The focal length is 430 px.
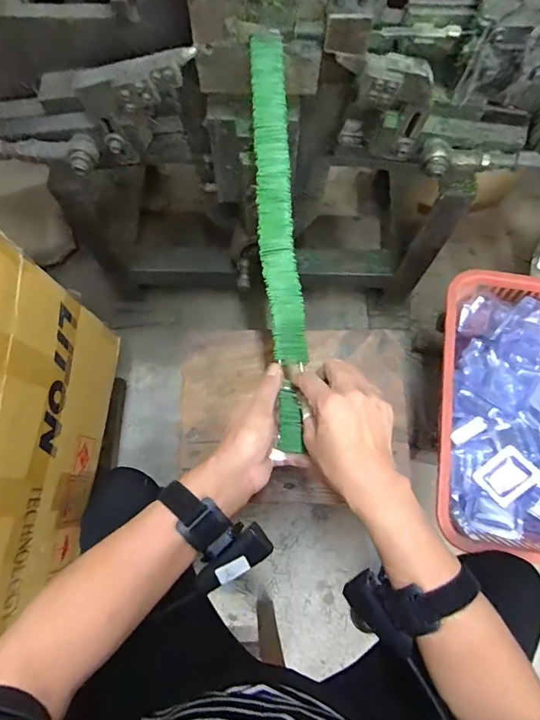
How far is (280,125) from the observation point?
491 millimetres

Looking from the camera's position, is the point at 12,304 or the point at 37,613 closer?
the point at 37,613

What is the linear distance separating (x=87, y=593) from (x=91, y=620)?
0.062 feet

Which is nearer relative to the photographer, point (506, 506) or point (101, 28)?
point (101, 28)

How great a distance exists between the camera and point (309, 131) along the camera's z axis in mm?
677

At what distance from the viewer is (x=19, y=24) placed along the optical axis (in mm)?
545

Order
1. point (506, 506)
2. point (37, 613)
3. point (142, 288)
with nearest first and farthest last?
point (37, 613), point (506, 506), point (142, 288)

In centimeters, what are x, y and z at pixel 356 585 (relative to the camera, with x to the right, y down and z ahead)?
(8.0, 20.8, 38.7)

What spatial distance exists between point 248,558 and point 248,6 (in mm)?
563

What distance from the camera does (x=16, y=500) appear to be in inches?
21.18

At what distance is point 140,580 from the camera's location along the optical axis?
31.9 cm

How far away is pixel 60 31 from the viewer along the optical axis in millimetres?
557

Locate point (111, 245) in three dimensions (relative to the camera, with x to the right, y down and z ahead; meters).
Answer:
(-0.372, -0.265, 1.020)

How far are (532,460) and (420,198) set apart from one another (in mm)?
642

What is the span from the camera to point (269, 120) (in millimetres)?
490

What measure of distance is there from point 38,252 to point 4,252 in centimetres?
61.2

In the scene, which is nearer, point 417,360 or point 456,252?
point 417,360

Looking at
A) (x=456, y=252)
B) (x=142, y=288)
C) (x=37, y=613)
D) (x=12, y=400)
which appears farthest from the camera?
(x=456, y=252)

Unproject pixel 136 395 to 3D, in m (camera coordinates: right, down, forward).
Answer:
(-0.343, 0.094, 1.098)

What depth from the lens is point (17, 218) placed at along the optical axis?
99.4 cm

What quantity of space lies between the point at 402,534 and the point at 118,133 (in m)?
0.614

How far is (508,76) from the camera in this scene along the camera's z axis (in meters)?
0.536

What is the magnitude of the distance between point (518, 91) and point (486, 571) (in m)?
0.695
